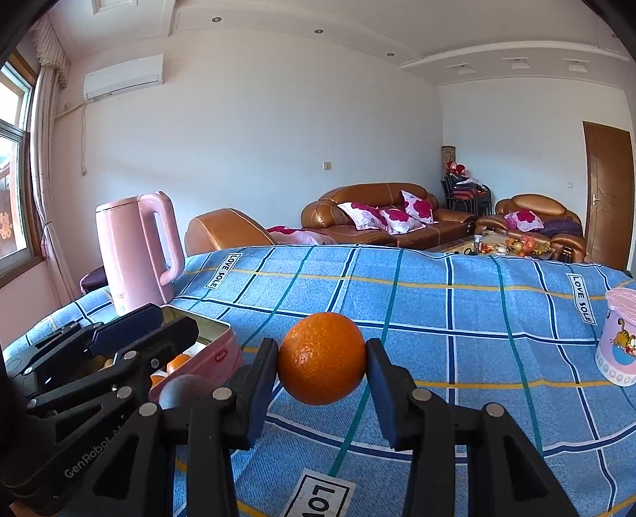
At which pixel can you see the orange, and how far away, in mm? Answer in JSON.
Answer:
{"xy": [321, 358], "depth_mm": 99}

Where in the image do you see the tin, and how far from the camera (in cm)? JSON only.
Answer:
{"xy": [217, 350], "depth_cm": 21.7}

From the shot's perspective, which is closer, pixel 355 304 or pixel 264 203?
pixel 355 304

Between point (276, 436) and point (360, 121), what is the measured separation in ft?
10.908

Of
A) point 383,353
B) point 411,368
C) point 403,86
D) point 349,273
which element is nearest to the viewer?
point 383,353

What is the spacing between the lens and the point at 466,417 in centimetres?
6.0

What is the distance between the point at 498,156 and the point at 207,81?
400.6 cm

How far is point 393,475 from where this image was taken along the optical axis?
0.118 meters

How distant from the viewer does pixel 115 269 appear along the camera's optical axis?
0.357m

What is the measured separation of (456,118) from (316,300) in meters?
4.616

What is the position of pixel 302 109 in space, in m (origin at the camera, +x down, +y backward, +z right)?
(-1.629, -2.453, -0.170)

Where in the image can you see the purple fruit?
[183,392]

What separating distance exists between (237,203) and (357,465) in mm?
2429

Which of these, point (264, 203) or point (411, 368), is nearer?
point (411, 368)

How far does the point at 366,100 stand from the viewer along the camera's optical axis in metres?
2.842

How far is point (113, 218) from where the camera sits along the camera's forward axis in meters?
0.334

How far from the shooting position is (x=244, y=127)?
86.21 inches

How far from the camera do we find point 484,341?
22.9 cm

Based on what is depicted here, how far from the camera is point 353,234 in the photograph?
2.082 m

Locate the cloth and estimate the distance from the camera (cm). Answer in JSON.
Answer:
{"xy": [441, 308], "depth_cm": 29.1}

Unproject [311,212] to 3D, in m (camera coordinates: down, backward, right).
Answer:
(-0.466, -2.550, -0.069)
